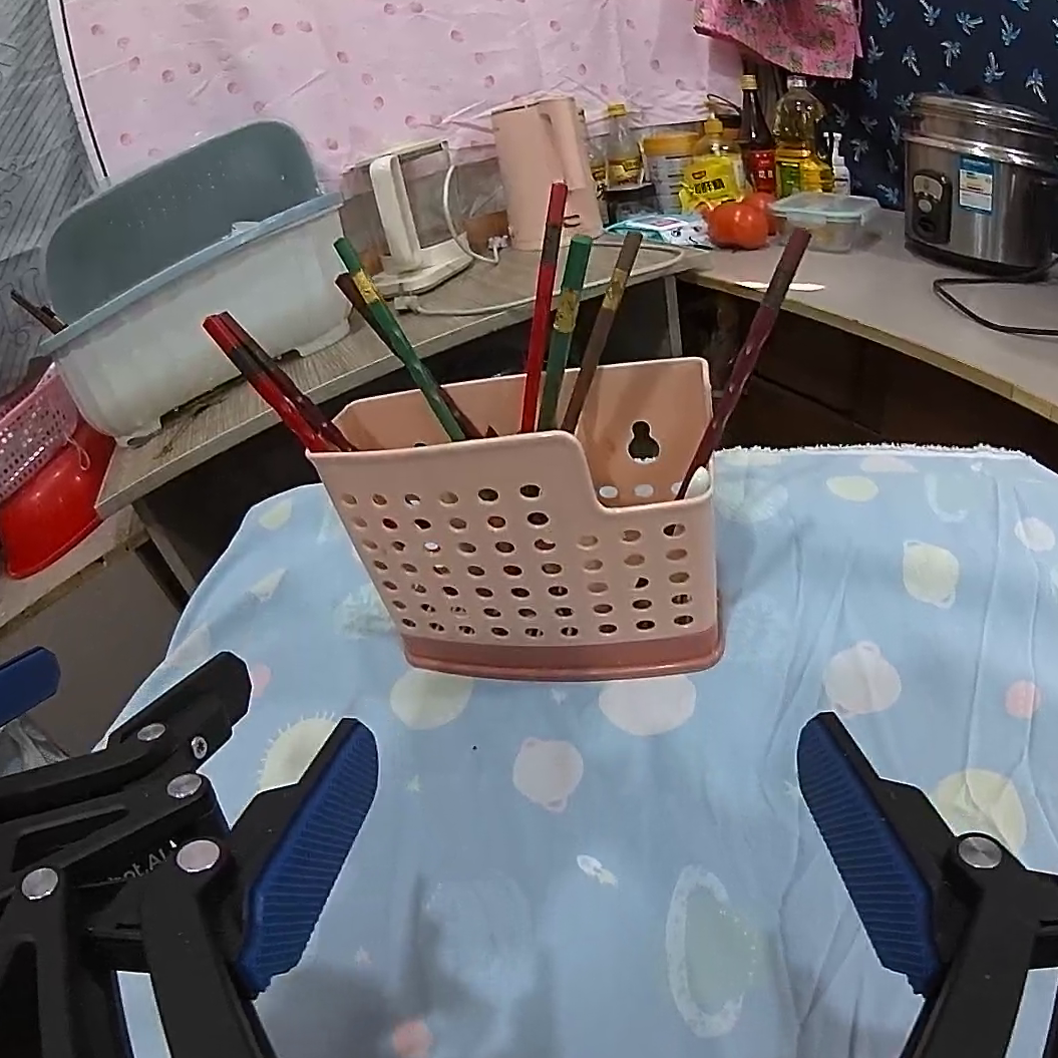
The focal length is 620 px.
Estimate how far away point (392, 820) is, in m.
0.282
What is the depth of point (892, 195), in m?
1.032
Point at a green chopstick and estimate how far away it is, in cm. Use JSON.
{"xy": [570, 291], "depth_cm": 20.8}
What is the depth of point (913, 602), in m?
0.314
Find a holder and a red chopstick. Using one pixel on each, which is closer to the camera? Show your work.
Holder: pixel (508, 563), depth ≈ 28.8 cm
Red chopstick: pixel (559, 192), depth ≈ 24.8 cm
Compare the depths: 24.8 < 28.8
Closer: red chopstick
